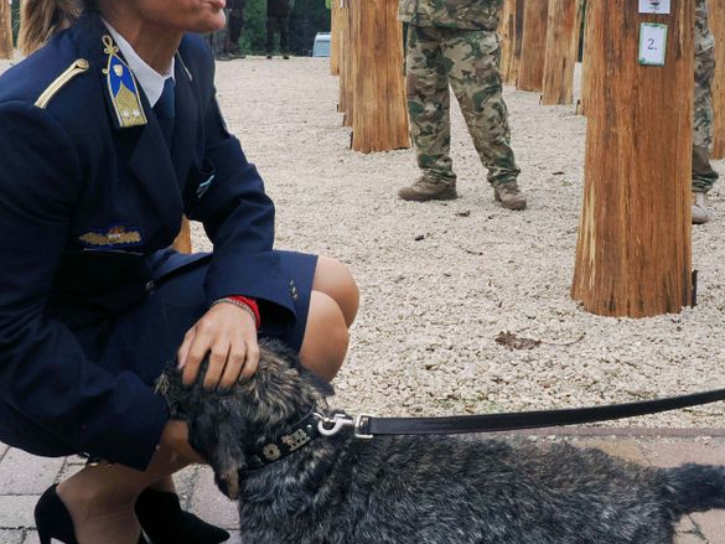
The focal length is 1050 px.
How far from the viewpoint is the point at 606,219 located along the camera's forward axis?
4677 millimetres

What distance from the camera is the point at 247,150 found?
1005 cm

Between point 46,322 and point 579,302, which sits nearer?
point 46,322

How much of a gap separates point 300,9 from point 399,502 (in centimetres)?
3752

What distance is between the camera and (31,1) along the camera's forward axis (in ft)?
7.63

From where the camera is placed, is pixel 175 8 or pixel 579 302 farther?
pixel 579 302

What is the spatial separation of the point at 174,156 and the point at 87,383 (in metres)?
0.60

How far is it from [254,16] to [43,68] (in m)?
36.0

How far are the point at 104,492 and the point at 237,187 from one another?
80 centimetres

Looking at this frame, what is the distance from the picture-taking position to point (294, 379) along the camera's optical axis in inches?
86.7

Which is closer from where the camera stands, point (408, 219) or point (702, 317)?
point (702, 317)

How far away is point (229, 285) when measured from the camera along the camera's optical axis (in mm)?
2379

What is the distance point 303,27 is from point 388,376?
33.2 m

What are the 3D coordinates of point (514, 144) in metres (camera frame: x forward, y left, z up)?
(10.11, -1.48, 1.24)

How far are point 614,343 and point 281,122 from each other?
864 centimetres

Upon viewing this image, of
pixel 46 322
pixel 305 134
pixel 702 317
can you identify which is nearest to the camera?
pixel 46 322

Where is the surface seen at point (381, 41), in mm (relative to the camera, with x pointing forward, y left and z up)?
(9170, -166, 2048)

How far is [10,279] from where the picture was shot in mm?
2115

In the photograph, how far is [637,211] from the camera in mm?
4611

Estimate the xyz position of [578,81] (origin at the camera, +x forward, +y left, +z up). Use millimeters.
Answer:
(19684, -4107, 3631)

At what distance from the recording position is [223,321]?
223cm

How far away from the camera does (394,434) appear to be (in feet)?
6.96

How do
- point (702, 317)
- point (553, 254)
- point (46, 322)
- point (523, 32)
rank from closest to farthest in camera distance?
point (46, 322)
point (702, 317)
point (553, 254)
point (523, 32)
